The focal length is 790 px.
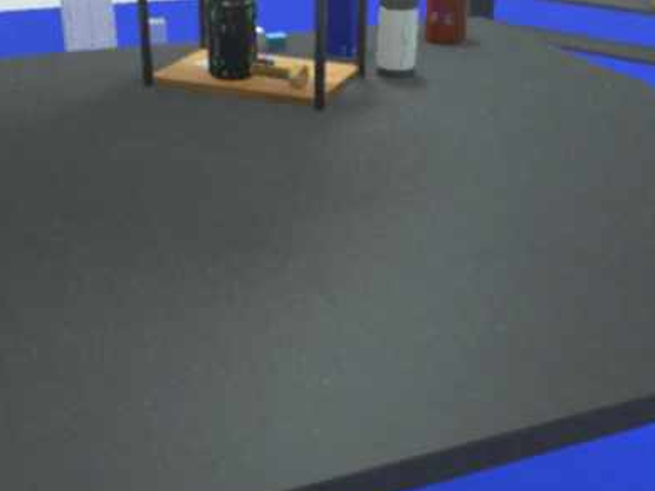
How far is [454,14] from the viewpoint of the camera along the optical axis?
4.732 ft

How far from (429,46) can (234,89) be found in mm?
455

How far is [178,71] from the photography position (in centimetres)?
125.2

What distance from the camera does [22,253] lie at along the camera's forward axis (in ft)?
2.501

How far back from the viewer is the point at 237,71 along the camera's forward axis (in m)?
1.197

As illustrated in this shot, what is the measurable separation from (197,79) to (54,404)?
74.0 cm

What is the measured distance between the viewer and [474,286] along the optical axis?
726mm

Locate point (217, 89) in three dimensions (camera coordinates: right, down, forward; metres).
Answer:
(-0.169, -0.238, 1.194)

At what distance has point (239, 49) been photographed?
1.181 meters

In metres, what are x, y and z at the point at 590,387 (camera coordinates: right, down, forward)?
(0.194, 0.105, 0.606)

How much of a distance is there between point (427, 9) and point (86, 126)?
2.327 feet

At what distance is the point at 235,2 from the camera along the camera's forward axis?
1.149m

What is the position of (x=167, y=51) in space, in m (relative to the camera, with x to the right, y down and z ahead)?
(-0.293, -0.354, 1.415)

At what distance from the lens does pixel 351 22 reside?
1363 mm

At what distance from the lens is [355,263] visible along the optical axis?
759 millimetres
